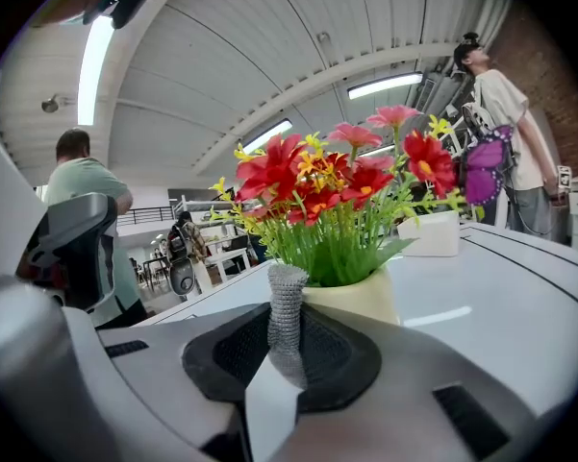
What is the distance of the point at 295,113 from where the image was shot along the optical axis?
7.681ft

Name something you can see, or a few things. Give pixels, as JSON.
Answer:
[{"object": "cream flower pot", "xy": [355, 297]}]

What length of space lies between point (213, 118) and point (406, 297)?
2941 mm

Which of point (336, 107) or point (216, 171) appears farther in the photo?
point (216, 171)

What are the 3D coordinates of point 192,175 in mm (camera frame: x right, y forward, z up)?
(-2435, 3147, 1427)

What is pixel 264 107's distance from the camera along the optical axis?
1914 millimetres

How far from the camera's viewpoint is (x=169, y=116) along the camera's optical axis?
143.5 centimetres

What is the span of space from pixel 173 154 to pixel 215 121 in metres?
1.209

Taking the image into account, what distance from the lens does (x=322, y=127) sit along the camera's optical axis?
2961 millimetres

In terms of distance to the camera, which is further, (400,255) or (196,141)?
(196,141)

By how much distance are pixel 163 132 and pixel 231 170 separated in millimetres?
2243

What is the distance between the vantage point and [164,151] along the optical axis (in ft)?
6.840

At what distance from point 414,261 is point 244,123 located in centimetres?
291.1

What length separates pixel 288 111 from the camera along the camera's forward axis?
2243 mm

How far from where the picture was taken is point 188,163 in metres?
2.835

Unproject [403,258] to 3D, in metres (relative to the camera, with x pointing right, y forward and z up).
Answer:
(0.250, 0.268, -0.060)

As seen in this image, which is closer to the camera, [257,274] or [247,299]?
[247,299]

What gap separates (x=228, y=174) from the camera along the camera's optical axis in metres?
4.024
